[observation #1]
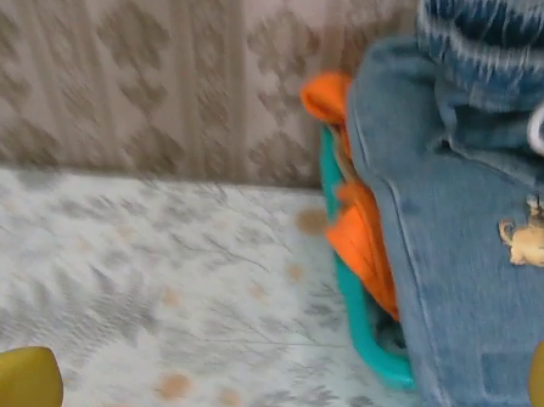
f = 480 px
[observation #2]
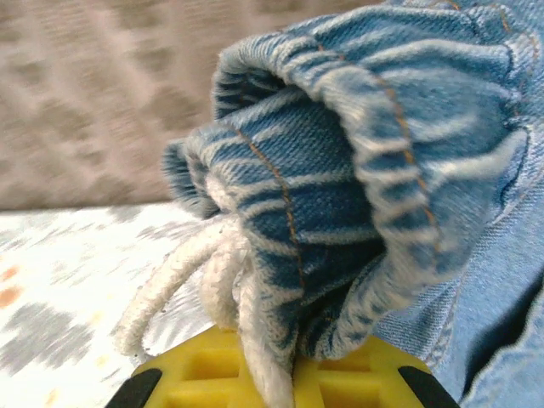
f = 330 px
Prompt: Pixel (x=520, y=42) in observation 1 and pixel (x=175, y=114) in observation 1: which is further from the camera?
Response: pixel (x=175, y=114) in observation 1

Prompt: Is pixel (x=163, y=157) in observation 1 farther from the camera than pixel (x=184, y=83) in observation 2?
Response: yes

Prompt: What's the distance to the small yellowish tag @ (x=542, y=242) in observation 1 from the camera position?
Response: 27.3 cm

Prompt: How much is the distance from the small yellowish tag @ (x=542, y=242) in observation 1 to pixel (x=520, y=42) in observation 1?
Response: 11.7 cm

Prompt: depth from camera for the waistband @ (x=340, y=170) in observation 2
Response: 6.2 cm

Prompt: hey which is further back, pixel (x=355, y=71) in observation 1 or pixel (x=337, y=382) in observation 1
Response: pixel (x=355, y=71) in observation 1

